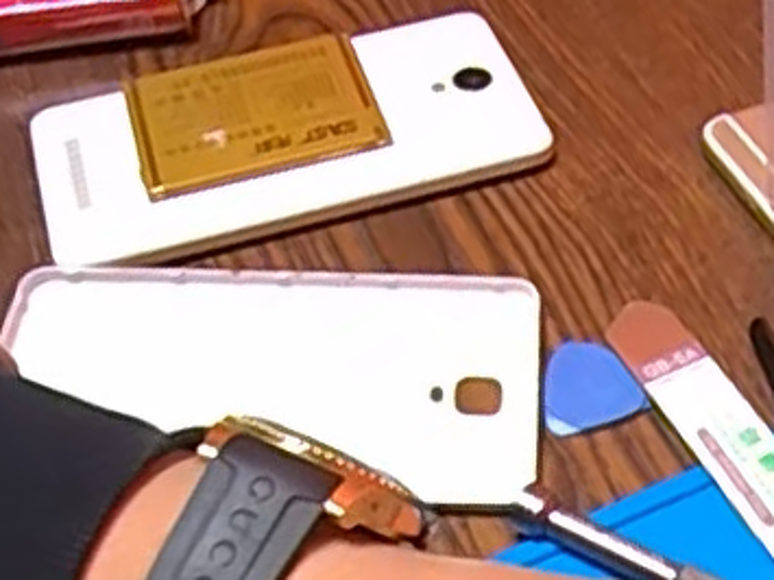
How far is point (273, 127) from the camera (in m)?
0.392
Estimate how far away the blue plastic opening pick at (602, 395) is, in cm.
33.9
